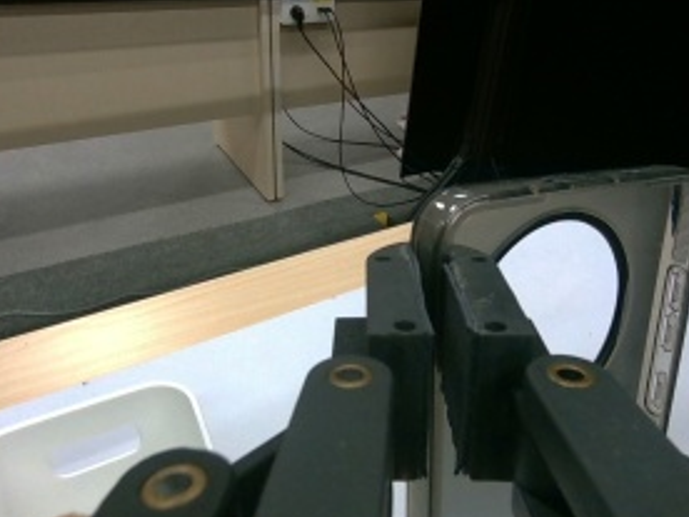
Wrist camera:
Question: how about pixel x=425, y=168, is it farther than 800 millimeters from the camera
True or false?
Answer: True.

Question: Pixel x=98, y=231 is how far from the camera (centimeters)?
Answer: Approximately 176.4 centimeters.

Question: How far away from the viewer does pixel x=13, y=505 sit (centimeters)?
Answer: Approximately 26.3 centimeters.

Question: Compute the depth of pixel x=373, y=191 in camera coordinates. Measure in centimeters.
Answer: Approximately 200.1 centimeters.

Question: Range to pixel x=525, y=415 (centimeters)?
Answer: Approximately 6.6 centimeters.

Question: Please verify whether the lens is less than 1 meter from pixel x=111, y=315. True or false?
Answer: True.

